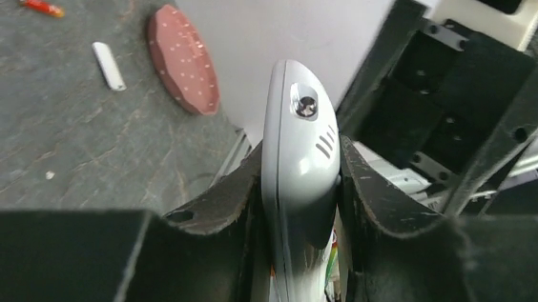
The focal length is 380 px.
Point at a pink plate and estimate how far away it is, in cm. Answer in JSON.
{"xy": [178, 51], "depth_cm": 62.7}
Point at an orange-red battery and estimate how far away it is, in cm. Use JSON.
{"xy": [29, 1], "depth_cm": 34.5}
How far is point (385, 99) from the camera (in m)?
0.241
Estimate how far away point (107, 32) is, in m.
0.460
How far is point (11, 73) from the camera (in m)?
0.307
